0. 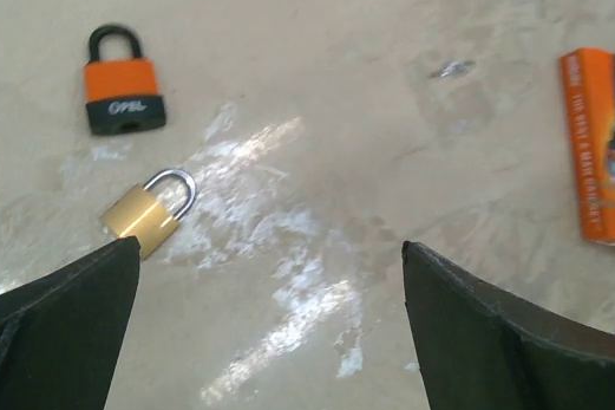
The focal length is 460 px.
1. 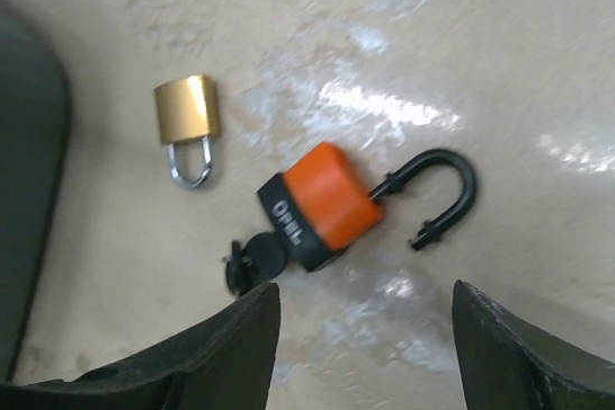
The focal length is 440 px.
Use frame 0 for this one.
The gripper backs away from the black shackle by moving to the right.
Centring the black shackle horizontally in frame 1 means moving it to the left.
